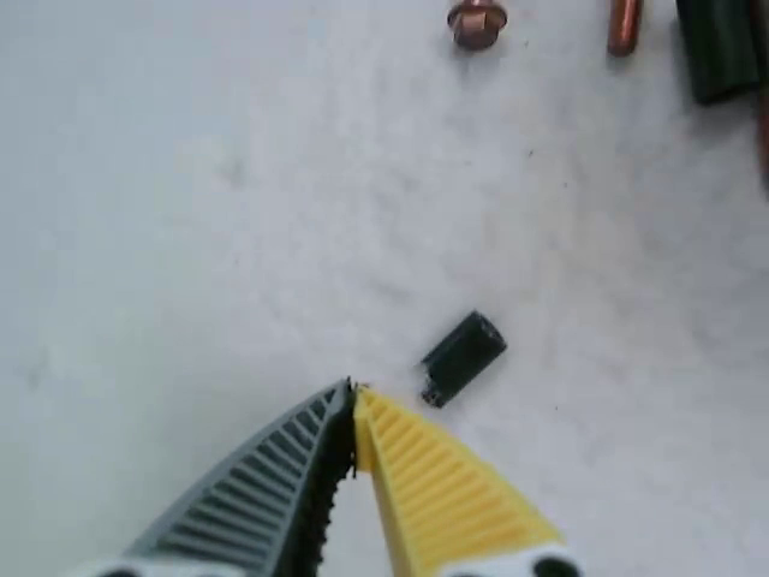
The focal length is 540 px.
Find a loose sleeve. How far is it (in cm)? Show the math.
Pixel: (463, 357)
Opposite edges: (422, 393), (493, 326)
Size in the image = sqrt((493 - 422)**2 + (393 - 326)**2) = 98 px
True size ~ 3.5 cm
Distance = focal length * true size / size in the image = 540 * 3.5 / 98 = 19.3 cm
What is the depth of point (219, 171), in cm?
22.7
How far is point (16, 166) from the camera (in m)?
0.258
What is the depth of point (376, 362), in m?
0.210
